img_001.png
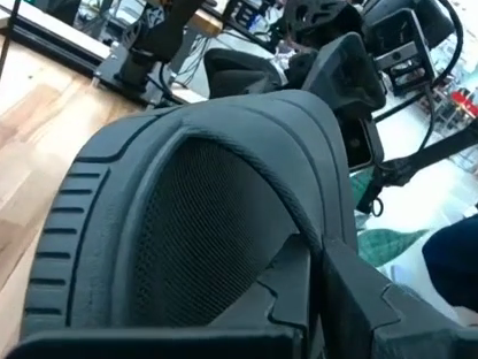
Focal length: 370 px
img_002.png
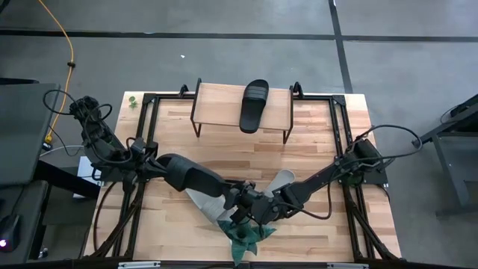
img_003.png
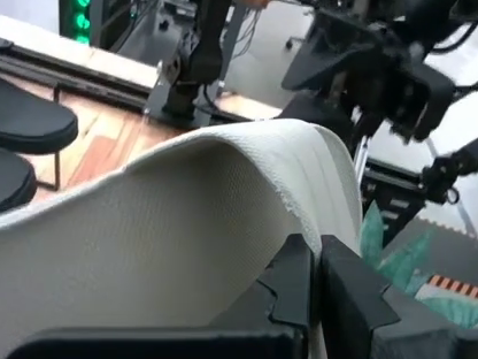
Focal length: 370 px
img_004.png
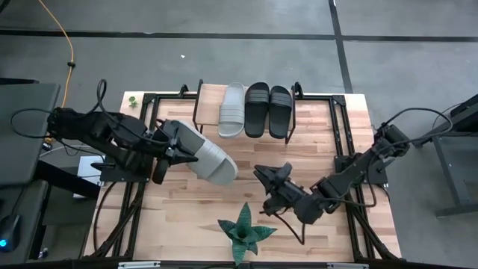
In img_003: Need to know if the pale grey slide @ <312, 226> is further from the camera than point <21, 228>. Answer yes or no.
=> no
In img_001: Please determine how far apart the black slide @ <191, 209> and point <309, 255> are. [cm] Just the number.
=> 4.9
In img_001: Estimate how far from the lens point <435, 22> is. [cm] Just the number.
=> 32.0
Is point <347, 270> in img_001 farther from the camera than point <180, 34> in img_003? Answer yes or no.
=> no
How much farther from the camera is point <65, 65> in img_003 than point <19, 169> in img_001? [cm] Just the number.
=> 27.7
